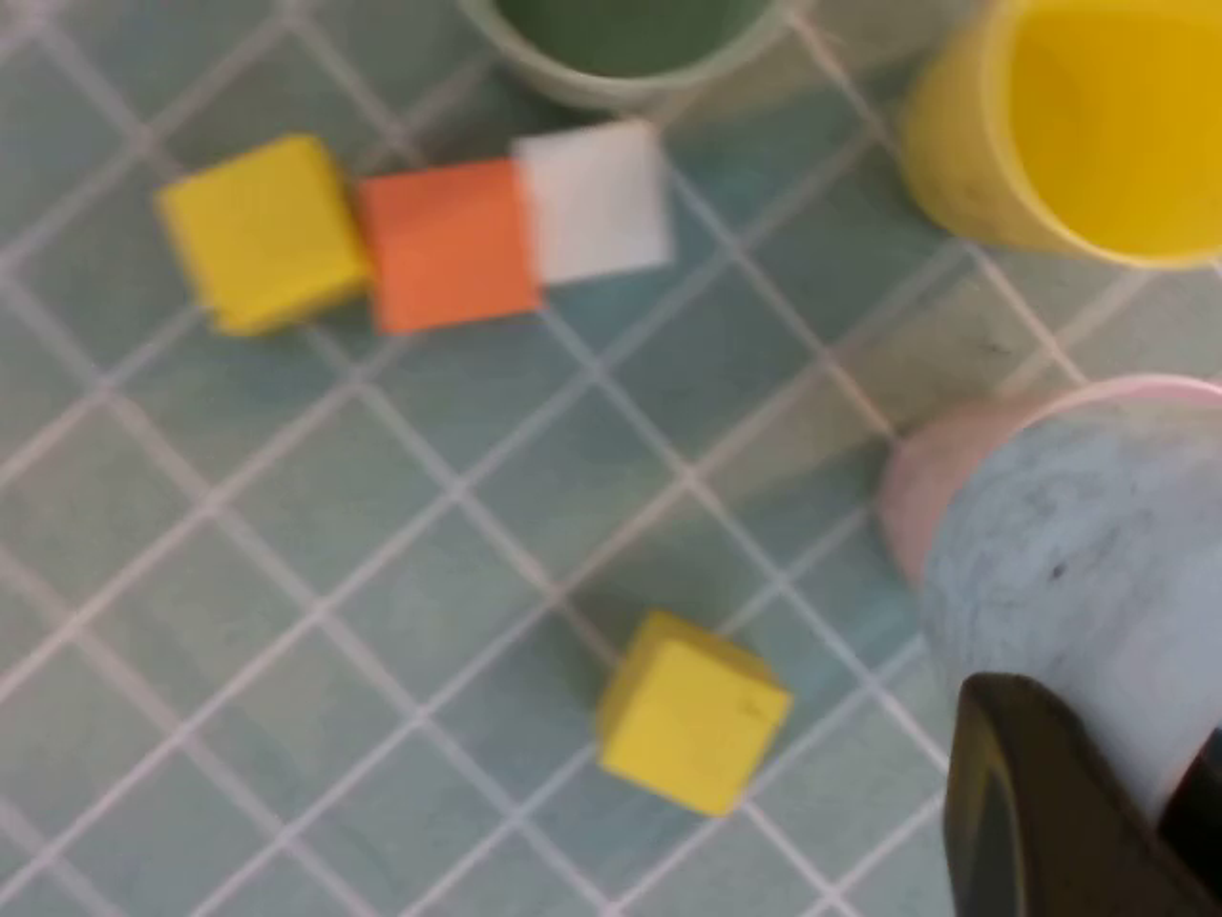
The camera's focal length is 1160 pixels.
The arm sets a ruler down so it separates the yellow block at pixel (694, 707) from the yellow cup. Which side of the ruler is the yellow cup on in the image, right or left?
right
Filling the blank in 'the yellow block at pixel (694, 707) is to the ___ of the yellow cup', which word makes it true, right or left?
left
